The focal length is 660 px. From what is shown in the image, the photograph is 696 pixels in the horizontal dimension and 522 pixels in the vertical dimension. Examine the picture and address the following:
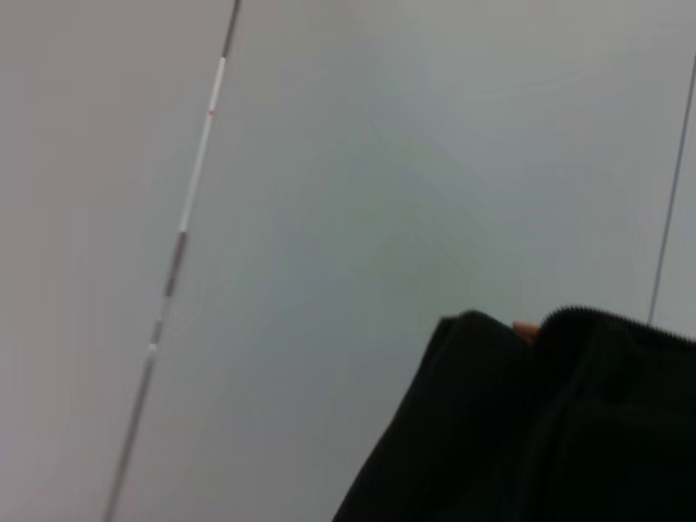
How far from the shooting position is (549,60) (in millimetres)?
492

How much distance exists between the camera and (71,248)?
1.232 ft

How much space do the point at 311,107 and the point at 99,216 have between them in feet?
0.484

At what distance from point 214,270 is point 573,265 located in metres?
0.279

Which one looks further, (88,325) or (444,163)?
(444,163)

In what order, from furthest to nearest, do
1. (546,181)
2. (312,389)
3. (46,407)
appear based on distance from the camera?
(546,181)
(312,389)
(46,407)

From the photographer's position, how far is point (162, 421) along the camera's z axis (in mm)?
400

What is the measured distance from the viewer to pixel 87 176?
37.8cm

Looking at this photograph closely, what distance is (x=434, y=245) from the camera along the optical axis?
1.510 ft

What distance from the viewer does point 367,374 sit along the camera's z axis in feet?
1.471

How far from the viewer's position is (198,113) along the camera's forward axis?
0.402m

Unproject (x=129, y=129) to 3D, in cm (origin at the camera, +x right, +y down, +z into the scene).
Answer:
(-12.2, -7.8, 38.6)

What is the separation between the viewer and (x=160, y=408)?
0.399 metres

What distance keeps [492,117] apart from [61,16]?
0.932ft

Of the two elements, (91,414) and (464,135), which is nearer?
(91,414)

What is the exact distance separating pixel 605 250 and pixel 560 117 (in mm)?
112

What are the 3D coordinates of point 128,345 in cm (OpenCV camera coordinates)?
(-12.4, 4.8, 39.0)

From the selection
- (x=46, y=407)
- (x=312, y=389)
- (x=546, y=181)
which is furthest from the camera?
(x=546, y=181)

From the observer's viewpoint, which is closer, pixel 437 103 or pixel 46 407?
pixel 46 407

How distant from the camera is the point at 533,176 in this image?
492mm

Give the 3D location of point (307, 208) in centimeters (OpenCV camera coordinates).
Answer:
(-2.2, -3.6, 42.6)

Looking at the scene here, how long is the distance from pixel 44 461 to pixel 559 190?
39.2 centimetres

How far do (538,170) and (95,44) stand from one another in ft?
1.028
